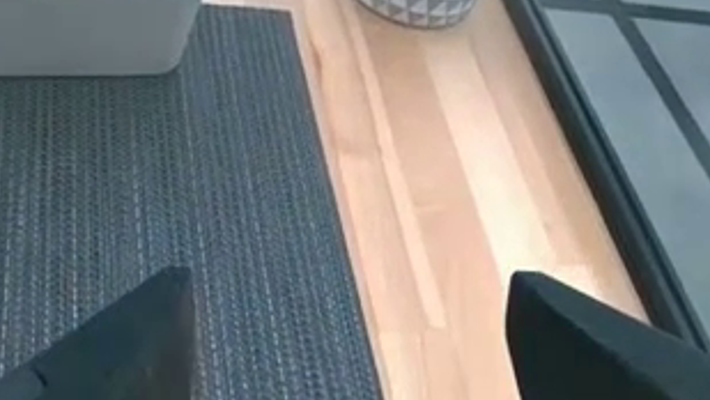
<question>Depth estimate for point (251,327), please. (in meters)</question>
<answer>0.41 meters</answer>
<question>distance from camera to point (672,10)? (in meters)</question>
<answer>2.46 meters</answer>
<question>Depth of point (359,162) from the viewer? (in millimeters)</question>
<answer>513 millimeters</answer>
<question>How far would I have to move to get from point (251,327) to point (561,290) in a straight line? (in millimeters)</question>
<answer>331 millimeters</answer>
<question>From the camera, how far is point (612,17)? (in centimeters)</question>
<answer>232 centimeters</answer>
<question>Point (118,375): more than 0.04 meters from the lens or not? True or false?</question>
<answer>true</answer>
